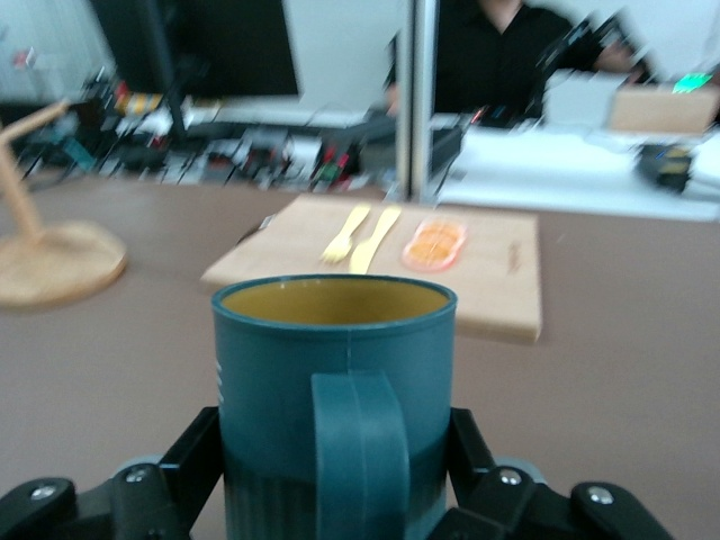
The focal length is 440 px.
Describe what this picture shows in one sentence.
A robot gripper is around a teal mug with a yellow interior at a brown table, with a wooden board holding a toy fork, a toy knife and an orange slice behind it, and a cluttered workspace and a person in black in the background.
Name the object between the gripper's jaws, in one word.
Mug
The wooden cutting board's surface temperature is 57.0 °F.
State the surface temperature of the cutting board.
57.0 °F
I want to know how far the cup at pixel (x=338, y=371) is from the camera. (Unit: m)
Depth: 0.112 m.
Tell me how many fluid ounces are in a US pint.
There are 16 US fluid ounces in a US liquid pint.
